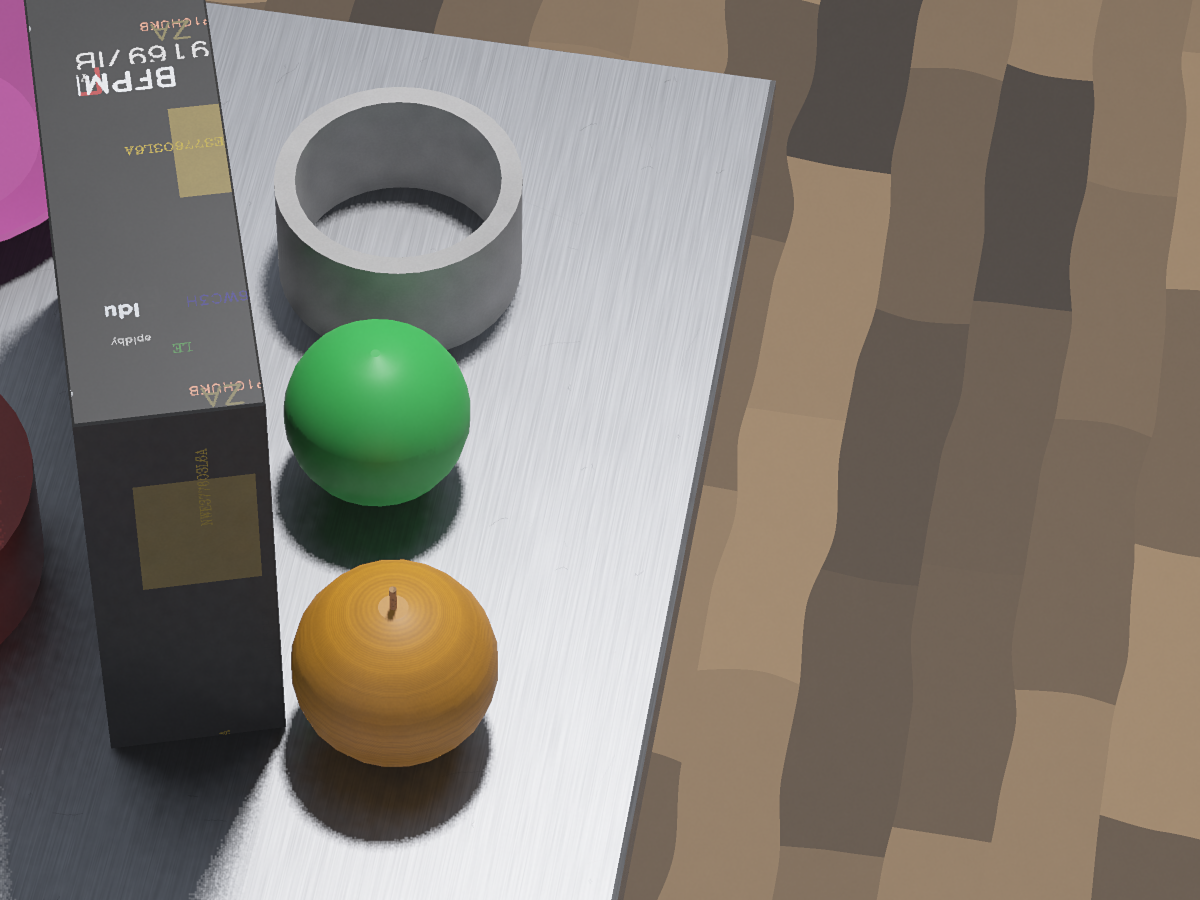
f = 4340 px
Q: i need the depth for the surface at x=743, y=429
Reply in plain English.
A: Roughly 2.36 m from the viewpoint.
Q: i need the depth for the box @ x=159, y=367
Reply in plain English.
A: Roughly 1.37 m from the viewpoint.
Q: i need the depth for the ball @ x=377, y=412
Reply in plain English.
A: Roughly 1.51 m from the viewpoint.
